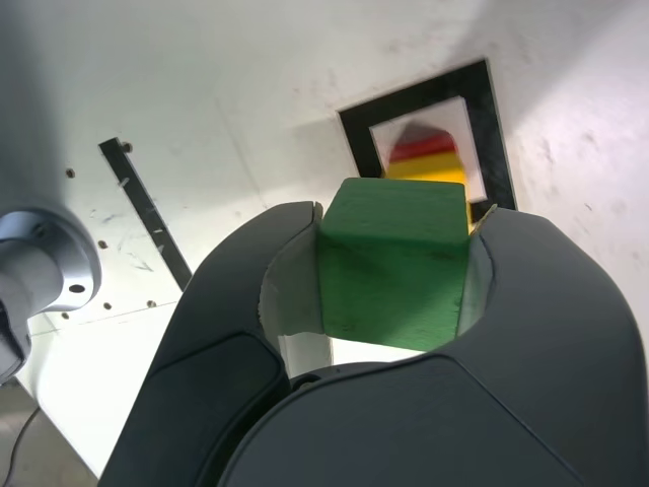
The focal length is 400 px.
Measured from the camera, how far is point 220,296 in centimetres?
8.3

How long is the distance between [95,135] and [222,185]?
110 mm

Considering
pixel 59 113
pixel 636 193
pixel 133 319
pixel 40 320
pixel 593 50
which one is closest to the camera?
pixel 593 50

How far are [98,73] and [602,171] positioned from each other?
35.7 centimetres

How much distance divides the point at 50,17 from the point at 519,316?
1.170 ft

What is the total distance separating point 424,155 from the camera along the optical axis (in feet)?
0.782

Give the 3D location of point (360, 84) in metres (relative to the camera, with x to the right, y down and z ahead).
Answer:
(0.025, -0.104, 0.259)

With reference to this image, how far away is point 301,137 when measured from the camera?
0.281 metres

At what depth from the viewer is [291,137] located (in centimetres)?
28.2

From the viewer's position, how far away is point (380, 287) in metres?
0.108

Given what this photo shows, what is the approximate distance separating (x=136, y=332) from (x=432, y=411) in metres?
0.404

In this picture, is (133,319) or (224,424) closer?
(224,424)

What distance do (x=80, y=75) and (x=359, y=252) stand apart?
11.74 inches

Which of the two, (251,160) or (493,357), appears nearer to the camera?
(493,357)

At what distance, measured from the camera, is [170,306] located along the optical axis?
0.374 m

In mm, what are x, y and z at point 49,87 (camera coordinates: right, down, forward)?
(-211, -121, 303)

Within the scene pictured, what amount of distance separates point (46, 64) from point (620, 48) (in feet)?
1.263

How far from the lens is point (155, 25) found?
268 millimetres

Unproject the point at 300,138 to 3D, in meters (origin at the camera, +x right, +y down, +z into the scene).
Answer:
(-0.015, -0.075, 0.281)

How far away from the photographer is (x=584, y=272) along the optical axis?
0.075m

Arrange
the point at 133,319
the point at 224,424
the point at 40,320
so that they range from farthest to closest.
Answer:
1. the point at 40,320
2. the point at 133,319
3. the point at 224,424

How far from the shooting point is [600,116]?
9.41 inches

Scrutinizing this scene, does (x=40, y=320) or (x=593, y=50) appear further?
(x=40, y=320)
